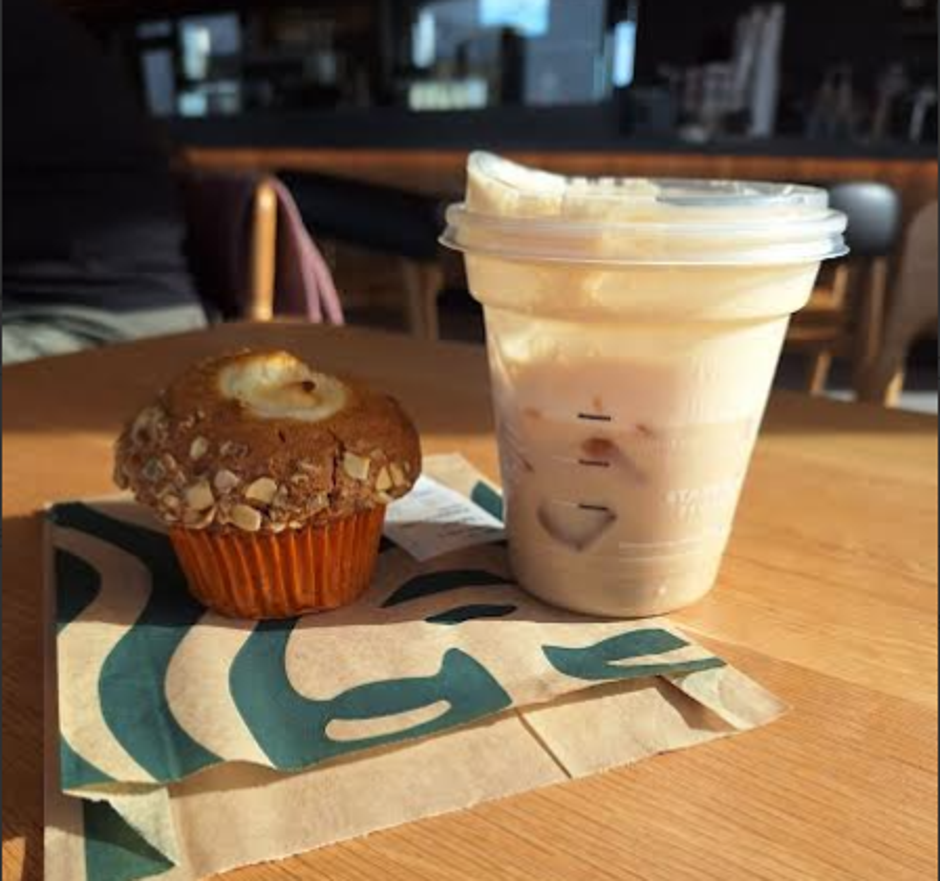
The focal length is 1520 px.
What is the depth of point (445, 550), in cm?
43.3
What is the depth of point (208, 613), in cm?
39.5
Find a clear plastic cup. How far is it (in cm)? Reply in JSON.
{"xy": [632, 366], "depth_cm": 37.4}
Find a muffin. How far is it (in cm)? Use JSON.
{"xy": [269, 481], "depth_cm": 37.7}
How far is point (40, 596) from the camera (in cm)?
41.2
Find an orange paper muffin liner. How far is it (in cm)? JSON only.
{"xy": [282, 567], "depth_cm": 38.6}
